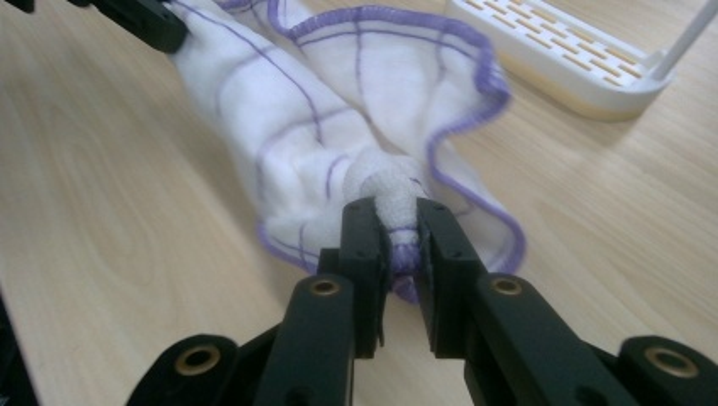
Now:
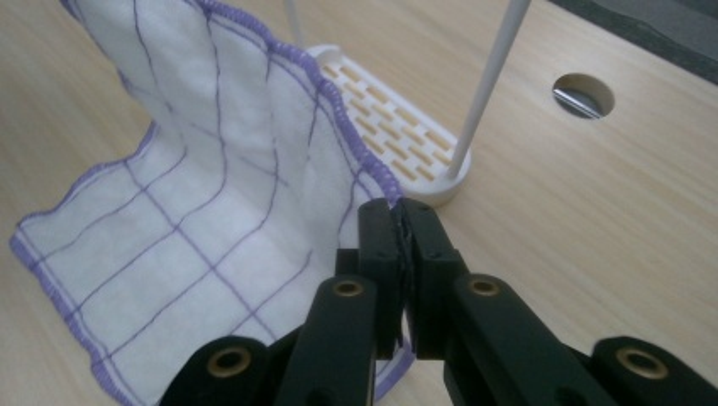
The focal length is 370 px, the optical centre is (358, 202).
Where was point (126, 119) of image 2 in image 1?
hidden
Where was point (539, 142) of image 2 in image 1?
out of view
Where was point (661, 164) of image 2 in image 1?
out of view
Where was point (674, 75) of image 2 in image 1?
out of view
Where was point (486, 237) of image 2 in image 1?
[693, 150]
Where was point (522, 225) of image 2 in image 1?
out of view
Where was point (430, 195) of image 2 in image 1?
[635, 95]
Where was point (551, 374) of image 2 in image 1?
on the gripper
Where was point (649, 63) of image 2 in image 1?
out of view
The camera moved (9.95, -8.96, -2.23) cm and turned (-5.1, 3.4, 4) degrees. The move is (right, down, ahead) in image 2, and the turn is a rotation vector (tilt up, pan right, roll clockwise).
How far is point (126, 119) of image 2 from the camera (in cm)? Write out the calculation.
In image 1: hidden, so can't triangulate
Depth by eye ≈ 30.6 cm
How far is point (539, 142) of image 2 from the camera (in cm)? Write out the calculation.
In image 1: out of view, so can't triangulate
Depth by eye ≈ 28.5 cm
